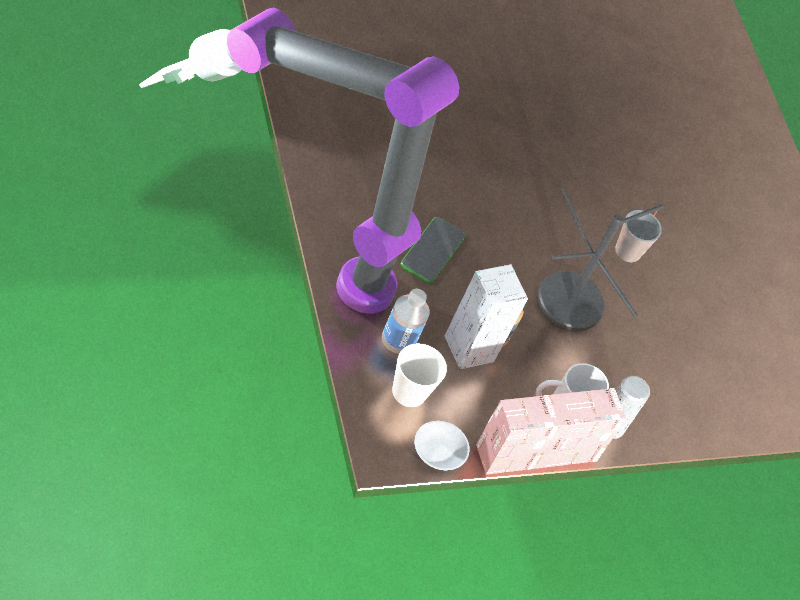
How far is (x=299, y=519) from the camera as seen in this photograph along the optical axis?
12.559ft

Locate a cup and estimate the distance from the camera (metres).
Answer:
[637,236], 3.141 metres

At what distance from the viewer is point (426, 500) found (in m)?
3.93

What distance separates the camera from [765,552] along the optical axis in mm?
4079

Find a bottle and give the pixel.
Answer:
(406, 321)

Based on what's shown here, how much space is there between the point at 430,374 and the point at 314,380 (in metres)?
1.04

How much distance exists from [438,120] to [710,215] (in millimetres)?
569

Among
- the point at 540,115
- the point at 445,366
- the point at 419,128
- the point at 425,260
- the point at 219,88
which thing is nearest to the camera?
the point at 419,128

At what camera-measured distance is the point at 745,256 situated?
134.74 inches

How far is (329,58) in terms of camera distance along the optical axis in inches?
111.22

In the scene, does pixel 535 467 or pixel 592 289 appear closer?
pixel 535 467

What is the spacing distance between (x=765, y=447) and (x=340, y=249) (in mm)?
849

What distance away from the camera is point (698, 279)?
11.019ft

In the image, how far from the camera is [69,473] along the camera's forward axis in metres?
3.75

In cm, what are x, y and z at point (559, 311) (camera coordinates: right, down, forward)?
(29.2, 2.1, 321.3)

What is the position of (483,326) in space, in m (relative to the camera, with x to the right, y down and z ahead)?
(0.143, 0.045, 2.993)

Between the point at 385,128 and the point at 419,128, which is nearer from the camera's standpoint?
the point at 419,128

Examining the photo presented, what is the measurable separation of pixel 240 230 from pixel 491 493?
2.903ft

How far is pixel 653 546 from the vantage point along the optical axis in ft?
13.16
